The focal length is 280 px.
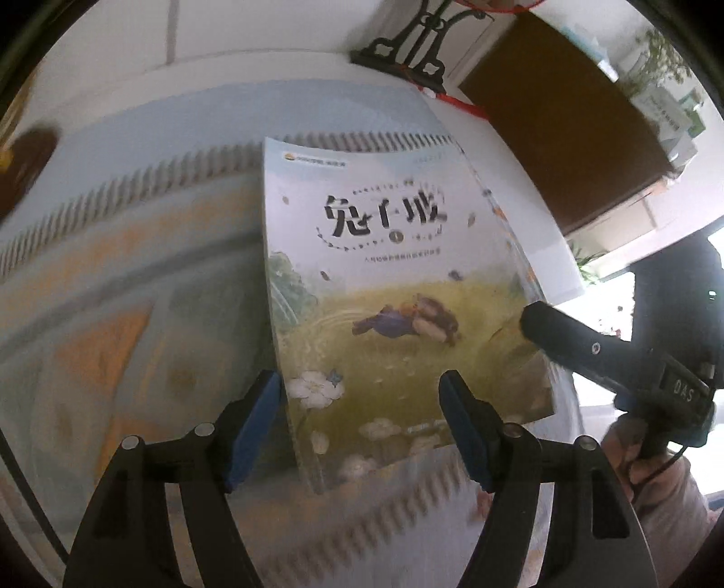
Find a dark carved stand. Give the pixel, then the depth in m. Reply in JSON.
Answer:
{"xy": [398, 68], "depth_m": 0.299}

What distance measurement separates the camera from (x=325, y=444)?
125 millimetres

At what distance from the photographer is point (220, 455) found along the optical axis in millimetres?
67

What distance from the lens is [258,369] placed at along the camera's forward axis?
0.484 feet

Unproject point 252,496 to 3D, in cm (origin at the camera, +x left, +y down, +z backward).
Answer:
(6.2, 11.3, -12.4)

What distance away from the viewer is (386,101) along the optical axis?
10.67 inches

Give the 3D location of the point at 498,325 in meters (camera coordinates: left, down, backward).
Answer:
(-0.094, 0.017, -0.171)

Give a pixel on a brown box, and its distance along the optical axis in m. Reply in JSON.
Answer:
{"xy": [561, 118], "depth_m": 0.278}

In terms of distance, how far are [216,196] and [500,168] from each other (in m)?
0.352

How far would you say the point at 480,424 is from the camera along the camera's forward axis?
79 mm

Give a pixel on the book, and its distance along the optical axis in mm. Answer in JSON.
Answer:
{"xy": [398, 299], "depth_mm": 167}

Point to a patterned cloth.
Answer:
[113, 317]

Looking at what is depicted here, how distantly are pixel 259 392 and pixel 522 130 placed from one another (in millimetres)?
507

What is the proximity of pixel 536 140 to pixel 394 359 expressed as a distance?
435 mm

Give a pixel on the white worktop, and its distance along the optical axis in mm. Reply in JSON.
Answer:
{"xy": [290, 68], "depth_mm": 238}

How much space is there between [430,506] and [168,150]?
34.0 cm

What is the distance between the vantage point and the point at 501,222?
27.0 centimetres

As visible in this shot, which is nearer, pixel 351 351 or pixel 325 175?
pixel 351 351

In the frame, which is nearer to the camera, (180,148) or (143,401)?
(143,401)

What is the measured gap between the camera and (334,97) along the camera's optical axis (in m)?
0.241

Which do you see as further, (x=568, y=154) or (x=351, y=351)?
(x=568, y=154)

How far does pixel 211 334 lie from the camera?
143mm
